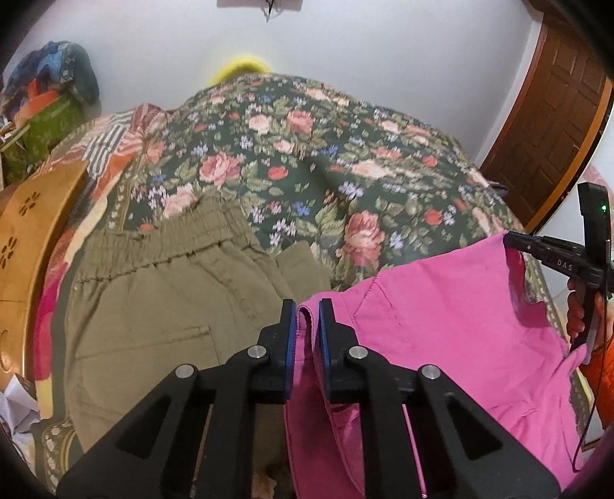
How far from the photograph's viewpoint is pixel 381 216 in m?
0.21

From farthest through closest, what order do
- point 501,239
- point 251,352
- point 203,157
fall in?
1. point 203,157
2. point 501,239
3. point 251,352

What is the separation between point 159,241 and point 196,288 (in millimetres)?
57

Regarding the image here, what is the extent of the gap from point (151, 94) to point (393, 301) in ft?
4.67

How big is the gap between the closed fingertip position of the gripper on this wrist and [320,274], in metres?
0.07

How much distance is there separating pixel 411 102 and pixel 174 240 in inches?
65.82

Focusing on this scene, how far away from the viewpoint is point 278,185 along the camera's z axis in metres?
0.29

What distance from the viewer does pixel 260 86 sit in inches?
15.43

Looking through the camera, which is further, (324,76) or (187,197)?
(324,76)

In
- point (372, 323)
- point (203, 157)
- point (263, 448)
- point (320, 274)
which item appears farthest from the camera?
point (203, 157)

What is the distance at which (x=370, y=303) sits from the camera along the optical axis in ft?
0.51

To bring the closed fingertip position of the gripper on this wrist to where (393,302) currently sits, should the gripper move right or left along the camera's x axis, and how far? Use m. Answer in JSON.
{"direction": "right", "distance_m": 0.062}

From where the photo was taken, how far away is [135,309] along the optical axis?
12.4 centimetres

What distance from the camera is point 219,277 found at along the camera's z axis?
15.6 cm

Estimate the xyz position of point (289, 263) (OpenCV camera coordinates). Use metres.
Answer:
(-0.015, 0.013, 0.196)

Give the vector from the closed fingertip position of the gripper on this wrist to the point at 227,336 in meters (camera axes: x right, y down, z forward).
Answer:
(-0.049, 0.019, 0.001)

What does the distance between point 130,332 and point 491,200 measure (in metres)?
0.47

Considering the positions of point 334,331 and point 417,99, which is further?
point 417,99

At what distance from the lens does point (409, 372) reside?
0.219 ft

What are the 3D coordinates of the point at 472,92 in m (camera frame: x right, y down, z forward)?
(1.266, -1.193, 1.180)

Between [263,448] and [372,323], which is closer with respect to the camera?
[263,448]

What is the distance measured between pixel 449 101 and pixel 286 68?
46.98 inches

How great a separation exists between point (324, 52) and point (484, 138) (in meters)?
1.70

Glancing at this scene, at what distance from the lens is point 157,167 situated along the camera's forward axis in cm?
29.1

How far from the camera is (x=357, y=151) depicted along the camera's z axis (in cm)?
32.4

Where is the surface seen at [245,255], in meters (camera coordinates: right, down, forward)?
(-0.047, 0.006, 0.174)

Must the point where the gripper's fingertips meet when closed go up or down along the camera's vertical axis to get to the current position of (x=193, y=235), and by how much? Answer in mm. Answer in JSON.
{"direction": "up", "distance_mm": 45}
